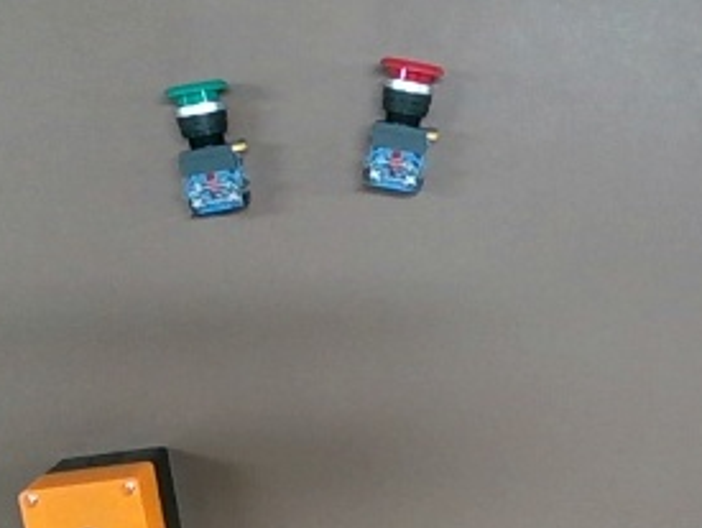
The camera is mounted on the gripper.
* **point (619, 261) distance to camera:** 0.612 metres.
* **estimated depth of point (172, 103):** 0.627 metres.
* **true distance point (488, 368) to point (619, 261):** 0.108 metres.
